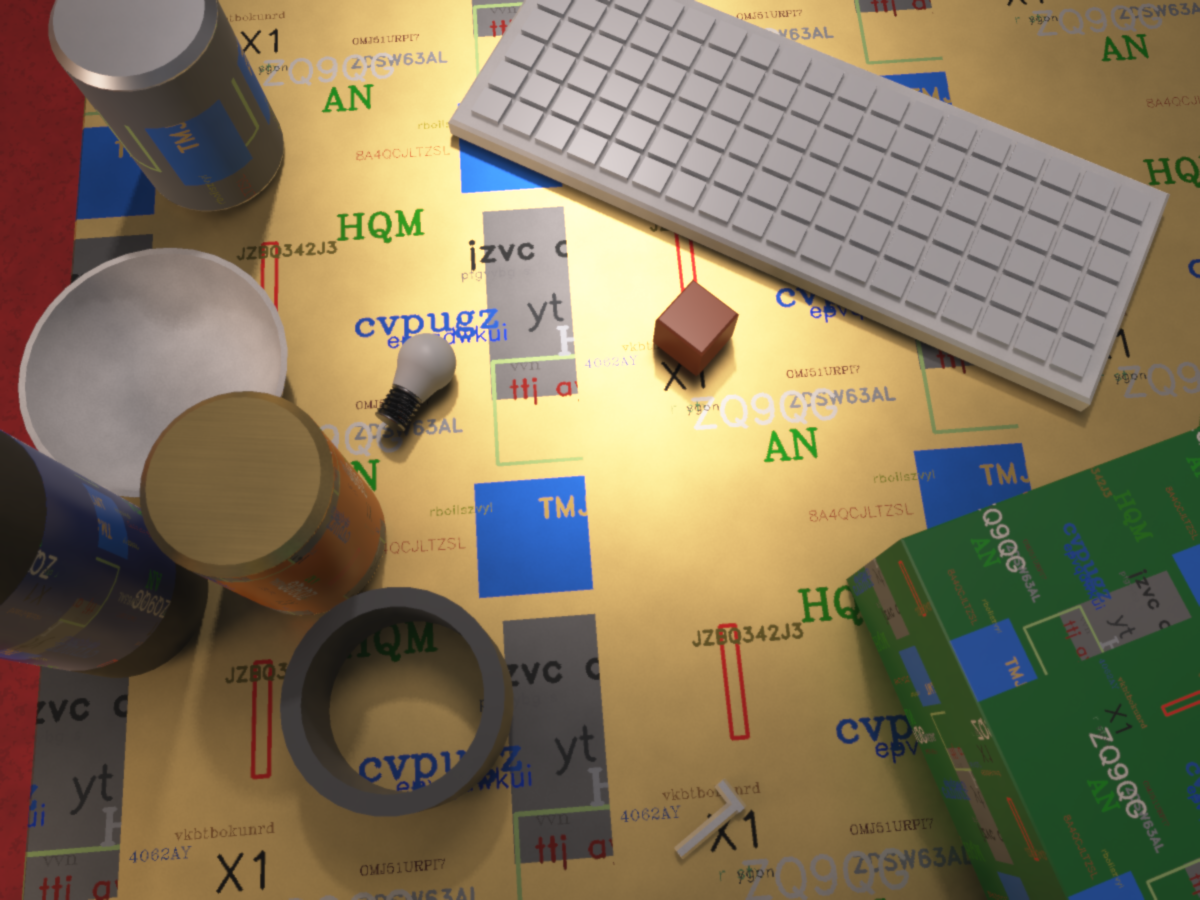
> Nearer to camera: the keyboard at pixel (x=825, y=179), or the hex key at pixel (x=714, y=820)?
Closer: the hex key
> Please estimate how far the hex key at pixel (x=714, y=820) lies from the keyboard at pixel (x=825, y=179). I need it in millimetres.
Straight line: 321 mm.
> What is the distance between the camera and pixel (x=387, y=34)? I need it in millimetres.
Roughly 580 mm from the viewpoint.
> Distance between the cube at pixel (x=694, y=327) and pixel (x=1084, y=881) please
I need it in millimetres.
Roughly 280 mm.
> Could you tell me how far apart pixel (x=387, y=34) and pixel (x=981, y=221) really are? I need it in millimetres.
Around 340 mm, point to point.
